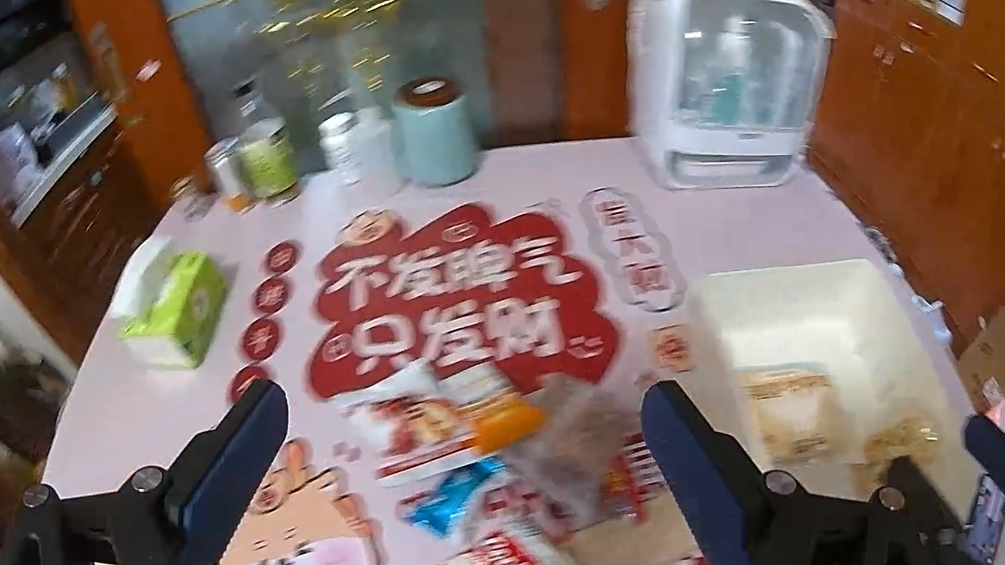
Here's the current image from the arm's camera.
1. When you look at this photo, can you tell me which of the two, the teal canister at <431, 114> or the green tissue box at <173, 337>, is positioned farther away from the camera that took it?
the teal canister
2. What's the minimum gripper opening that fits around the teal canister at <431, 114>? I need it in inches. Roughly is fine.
My estimate is 4 in.
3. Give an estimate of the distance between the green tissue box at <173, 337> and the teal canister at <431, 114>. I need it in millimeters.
About 417 mm.
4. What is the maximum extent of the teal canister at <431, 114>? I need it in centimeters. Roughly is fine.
Somewhere around 16 cm.
